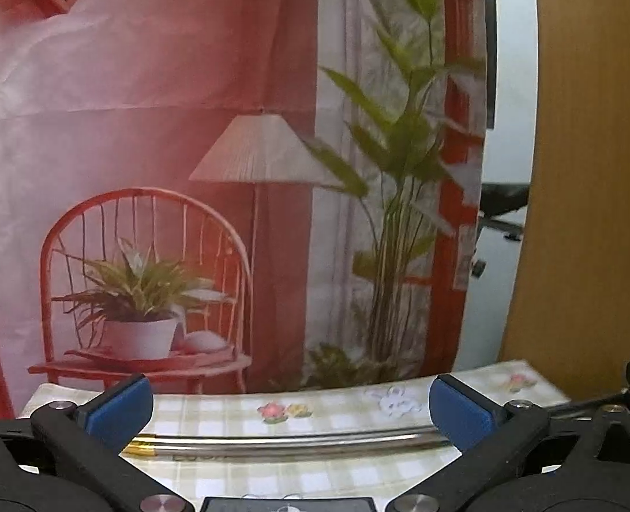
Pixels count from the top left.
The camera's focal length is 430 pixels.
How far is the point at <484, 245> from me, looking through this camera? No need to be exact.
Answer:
The camera is separated from the point at <484, 245> by 47in.
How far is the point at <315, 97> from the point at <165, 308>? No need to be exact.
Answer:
The point at <315, 97> and the point at <165, 308> sit about 19in from each other.
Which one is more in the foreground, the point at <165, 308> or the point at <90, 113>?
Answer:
Of the point at <165, 308> and the point at <90, 113>, the lower depth value goes to the point at <90, 113>.
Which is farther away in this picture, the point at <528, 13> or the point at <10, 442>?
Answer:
In terms of distance to the camera, between the point at <528, 13> and the point at <10, 442> the larger belongs to the point at <528, 13>.
